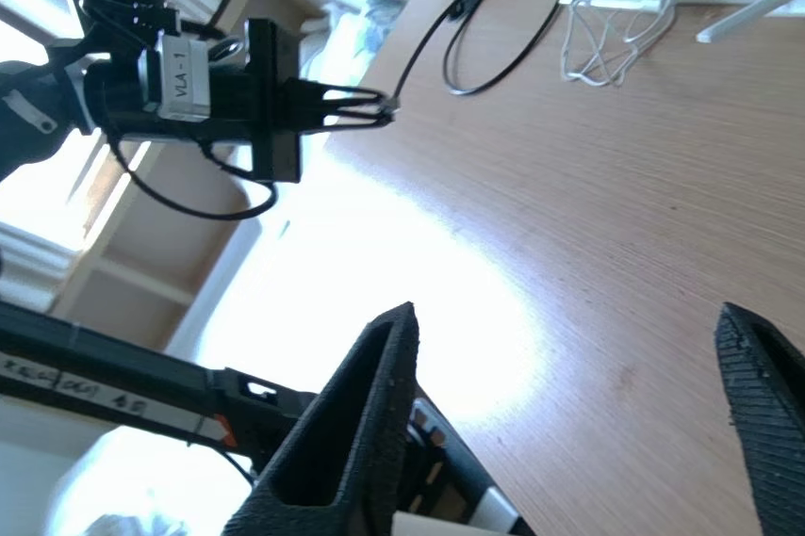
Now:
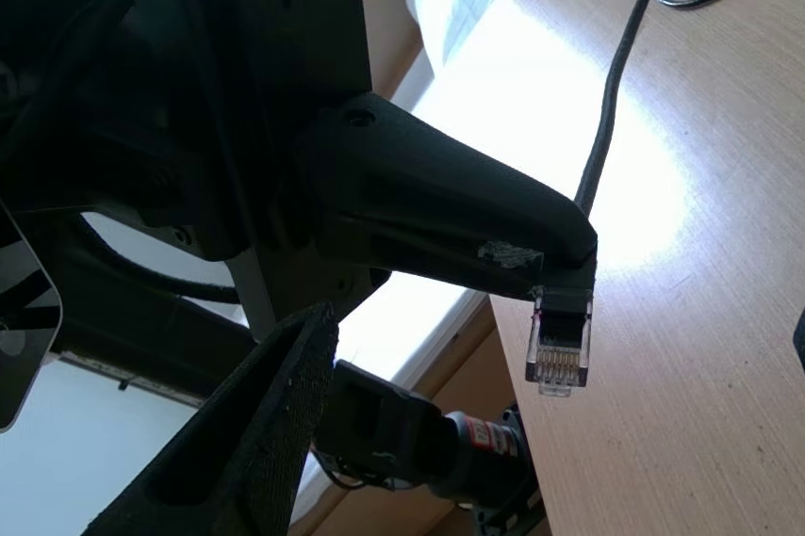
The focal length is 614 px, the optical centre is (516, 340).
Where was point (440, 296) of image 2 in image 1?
hidden
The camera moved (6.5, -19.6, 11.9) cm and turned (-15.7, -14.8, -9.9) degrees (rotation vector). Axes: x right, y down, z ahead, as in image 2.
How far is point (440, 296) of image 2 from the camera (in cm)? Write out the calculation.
Match in image 1: hidden, so can't triangulate
Estimated depth ~ 131.2 cm
